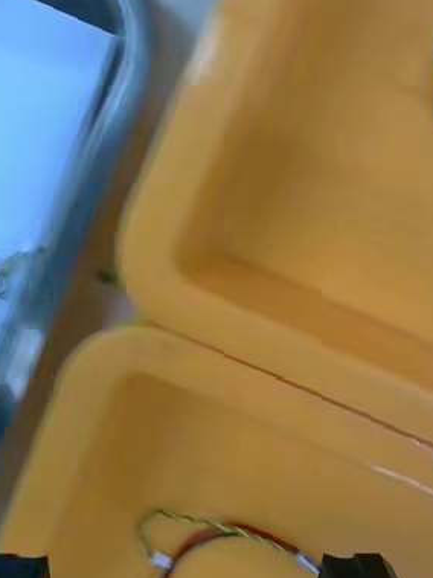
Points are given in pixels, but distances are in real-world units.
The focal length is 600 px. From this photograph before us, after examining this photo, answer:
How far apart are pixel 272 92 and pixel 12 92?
0.102 m

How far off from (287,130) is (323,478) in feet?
0.473

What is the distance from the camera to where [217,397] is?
186mm

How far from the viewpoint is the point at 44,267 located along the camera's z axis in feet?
0.719

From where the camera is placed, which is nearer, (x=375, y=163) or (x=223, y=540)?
(x=375, y=163)

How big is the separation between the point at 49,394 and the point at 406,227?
6.37 inches

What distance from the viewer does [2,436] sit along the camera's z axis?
0.771 feet

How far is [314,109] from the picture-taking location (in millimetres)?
229

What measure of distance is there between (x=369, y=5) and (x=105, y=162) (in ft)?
0.371

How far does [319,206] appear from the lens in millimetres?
236

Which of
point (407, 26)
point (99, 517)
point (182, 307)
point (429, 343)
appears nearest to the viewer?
point (182, 307)

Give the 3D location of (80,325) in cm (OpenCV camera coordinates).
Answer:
(-5.8, 1.5, 25.3)

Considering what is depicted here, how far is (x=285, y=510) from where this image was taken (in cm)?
26.1

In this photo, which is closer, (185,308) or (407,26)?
(185,308)

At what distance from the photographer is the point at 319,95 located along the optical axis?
0.749 feet

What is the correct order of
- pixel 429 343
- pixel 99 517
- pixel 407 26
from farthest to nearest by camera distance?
pixel 99 517 → pixel 429 343 → pixel 407 26

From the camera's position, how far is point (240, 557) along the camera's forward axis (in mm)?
266

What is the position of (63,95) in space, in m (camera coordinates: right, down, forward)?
(-0.060, -0.076, 0.232)

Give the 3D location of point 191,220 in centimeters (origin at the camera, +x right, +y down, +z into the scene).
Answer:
(-0.8, -2.1, 18.0)

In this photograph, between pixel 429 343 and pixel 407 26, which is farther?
pixel 429 343

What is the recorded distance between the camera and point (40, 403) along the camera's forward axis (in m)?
0.256

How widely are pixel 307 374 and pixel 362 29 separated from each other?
0.429ft

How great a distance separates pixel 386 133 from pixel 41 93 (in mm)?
134
